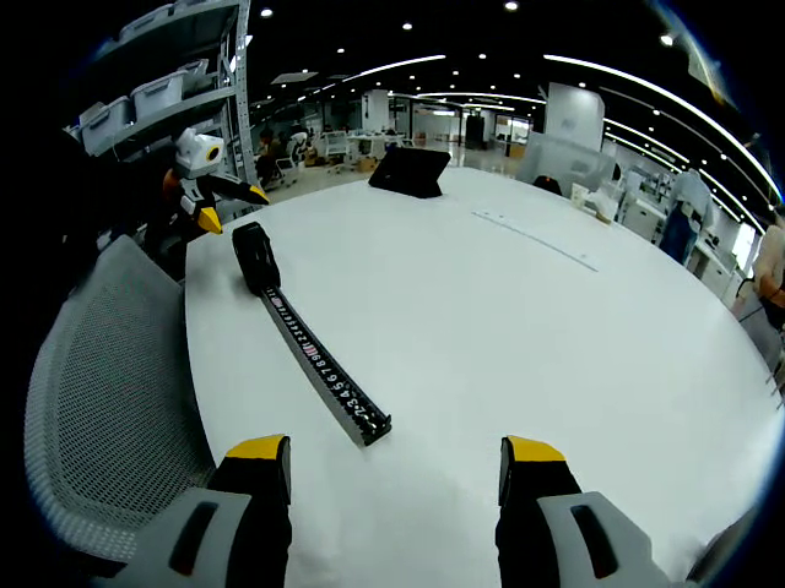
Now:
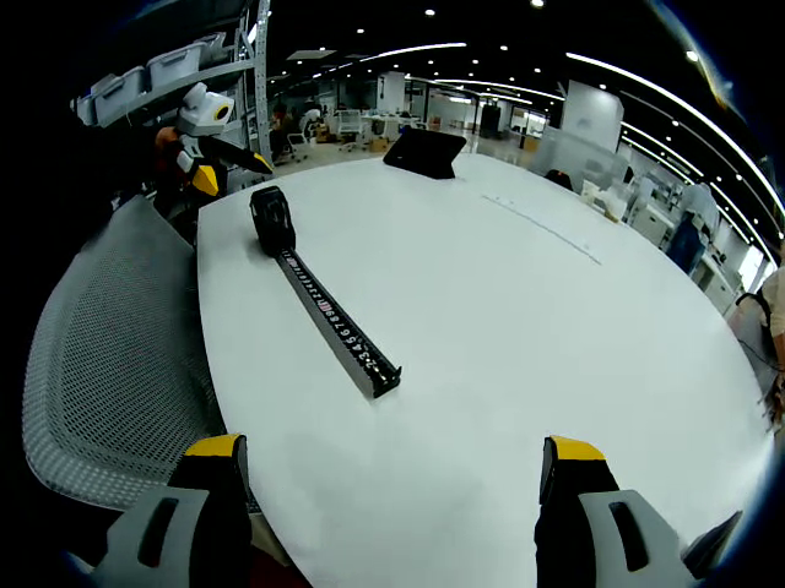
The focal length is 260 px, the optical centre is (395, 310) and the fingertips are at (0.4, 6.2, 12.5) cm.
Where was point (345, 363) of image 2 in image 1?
[333, 410]
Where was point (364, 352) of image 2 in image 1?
[353, 398]
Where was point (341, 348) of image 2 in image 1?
[328, 395]
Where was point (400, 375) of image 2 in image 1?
[390, 421]
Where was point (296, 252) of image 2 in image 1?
[280, 291]
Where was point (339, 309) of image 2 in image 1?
[325, 353]
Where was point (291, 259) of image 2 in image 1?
[276, 298]
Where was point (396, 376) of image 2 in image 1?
[387, 423]
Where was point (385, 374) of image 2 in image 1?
[375, 421]
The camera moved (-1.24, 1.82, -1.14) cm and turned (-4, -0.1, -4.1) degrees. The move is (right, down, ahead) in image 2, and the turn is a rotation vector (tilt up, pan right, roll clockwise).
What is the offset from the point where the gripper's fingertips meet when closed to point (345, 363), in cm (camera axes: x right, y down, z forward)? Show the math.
Same point in image 1: (333, 410)
Lens distortion: too large to triangulate
Depth by eye ~ 20.6 cm
Right of the camera ~ -4.1 cm
Down from the camera ~ 4.3 cm
From the fingertips = (right, down, depth) - fingertips = (-4.1, 4.3, 20.6) - (0.4, 6.2, 12.5) = (-4.5, -1.9, 8.1) cm
Between the fingers? no
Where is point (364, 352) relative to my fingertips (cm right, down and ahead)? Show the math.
Same point in image 1: (353, 398)
Lens distortion: too large to triangulate
Depth by eye ~ 20.6 cm
Right of the camera = (x - centre x) * depth / focal length = (364 - 395) * 20.6 / 260 = -2.5 cm
Down from the camera = (y - centre y) * depth / focal length = (352 - 310) * 20.6 / 260 = 3.3 cm
From the fingertips = (right, down, depth) - fingertips = (-2.5, 3.3, 20.6) - (0.4, 6.2, 12.5) = (-2.9, -2.9, 8.1) cm
Between the fingers? no
